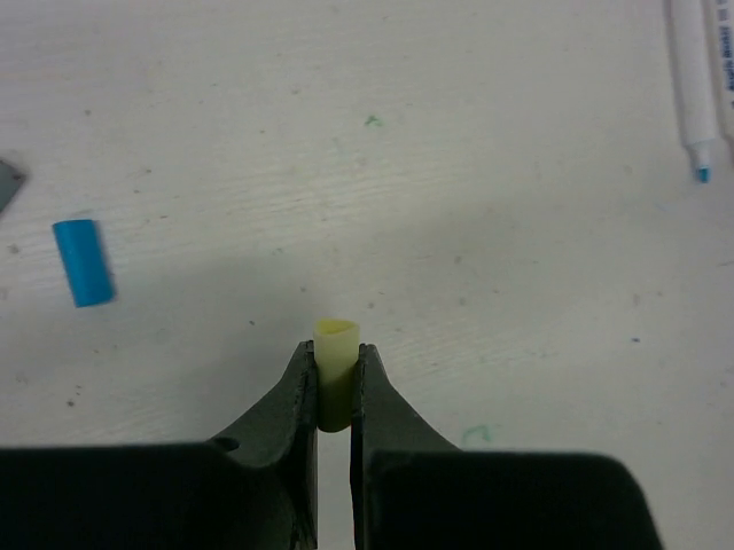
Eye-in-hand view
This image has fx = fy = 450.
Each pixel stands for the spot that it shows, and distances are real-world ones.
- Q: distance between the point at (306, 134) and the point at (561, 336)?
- ~5.9 in
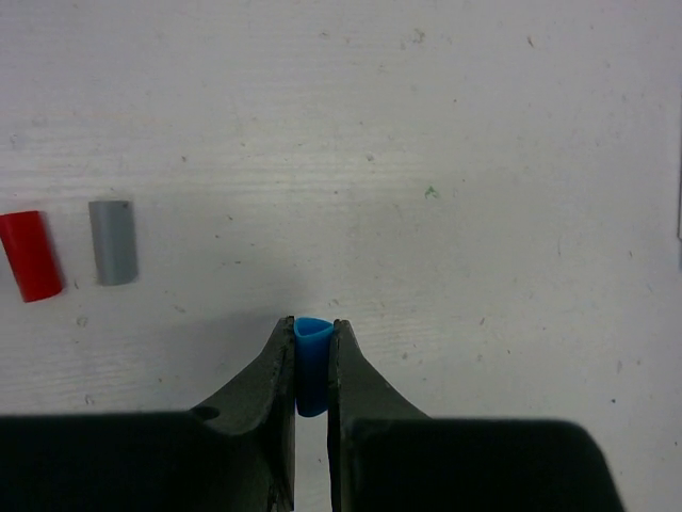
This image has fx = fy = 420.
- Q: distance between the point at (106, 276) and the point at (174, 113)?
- ~2.6 in
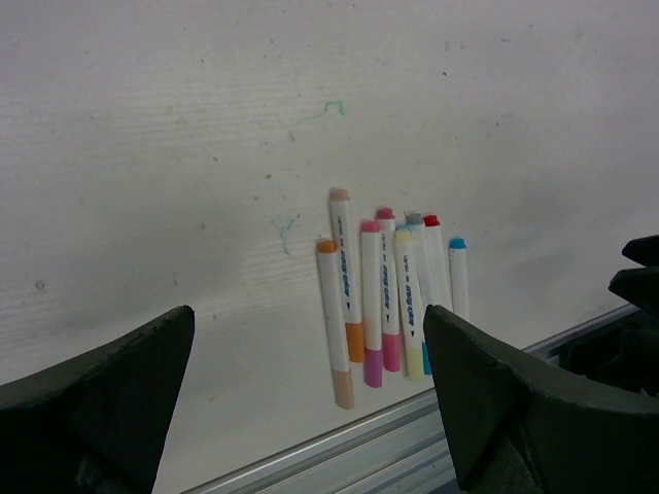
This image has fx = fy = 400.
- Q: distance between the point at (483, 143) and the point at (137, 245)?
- ~10.5 in
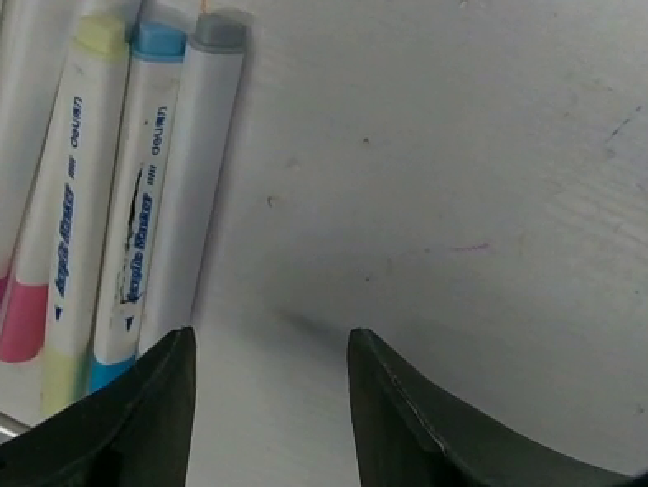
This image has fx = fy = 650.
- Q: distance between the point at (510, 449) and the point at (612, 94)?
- ~3.4 in
